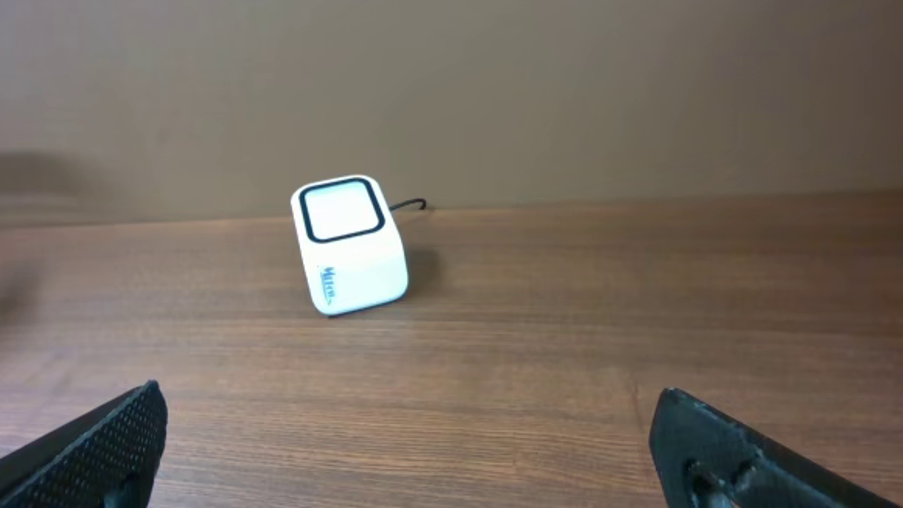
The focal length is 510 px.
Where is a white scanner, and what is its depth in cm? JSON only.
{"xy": [345, 227], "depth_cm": 46.1}
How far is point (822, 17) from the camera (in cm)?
48.2
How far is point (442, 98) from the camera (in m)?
0.58
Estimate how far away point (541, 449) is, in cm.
30.1
